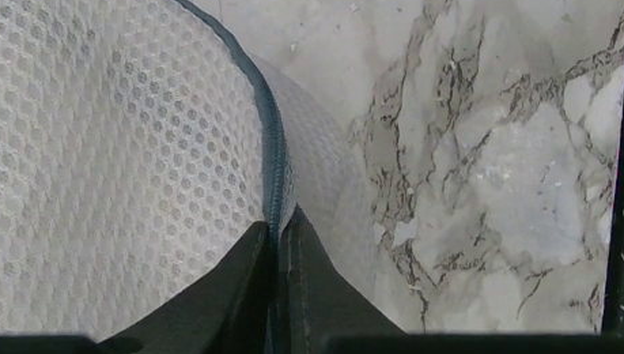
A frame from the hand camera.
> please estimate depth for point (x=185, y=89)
about 15.3cm
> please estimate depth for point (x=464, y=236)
about 21.6cm
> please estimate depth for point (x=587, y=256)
about 21.2cm
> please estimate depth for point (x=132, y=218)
about 15.2cm
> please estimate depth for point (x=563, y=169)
about 21.6cm
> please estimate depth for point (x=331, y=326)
about 8.2cm
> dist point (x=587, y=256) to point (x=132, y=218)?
about 15.9cm
